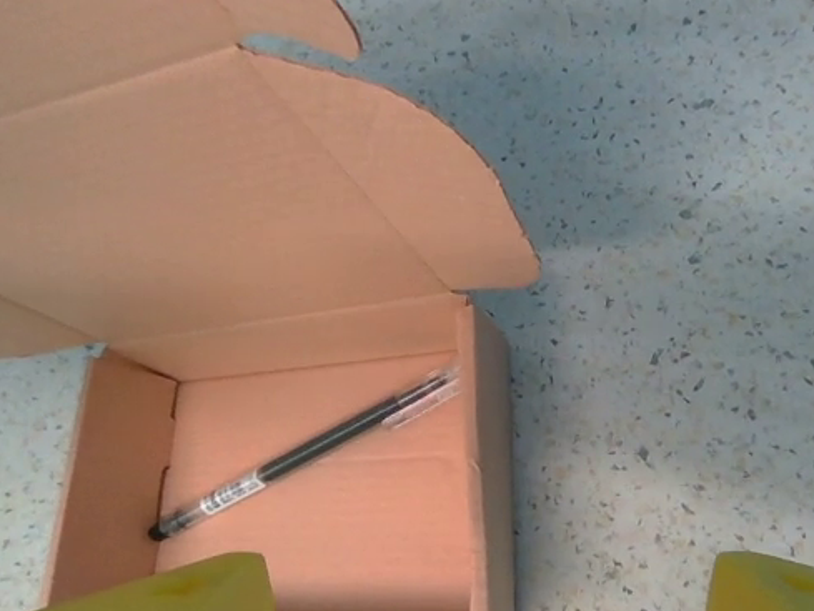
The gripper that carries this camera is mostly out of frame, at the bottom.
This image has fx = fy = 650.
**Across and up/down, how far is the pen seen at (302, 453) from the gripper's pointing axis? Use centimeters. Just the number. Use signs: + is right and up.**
-6.8, -7.2

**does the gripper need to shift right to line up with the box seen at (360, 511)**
no

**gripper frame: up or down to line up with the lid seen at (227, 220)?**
up

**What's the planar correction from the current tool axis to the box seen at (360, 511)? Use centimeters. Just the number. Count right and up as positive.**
-4.4, -8.4

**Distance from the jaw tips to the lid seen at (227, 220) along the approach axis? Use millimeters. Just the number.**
87

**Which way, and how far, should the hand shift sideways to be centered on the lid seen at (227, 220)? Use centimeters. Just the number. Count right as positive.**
-6.3

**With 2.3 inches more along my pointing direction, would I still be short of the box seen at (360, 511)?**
yes

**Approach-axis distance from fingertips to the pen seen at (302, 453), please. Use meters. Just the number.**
0.131

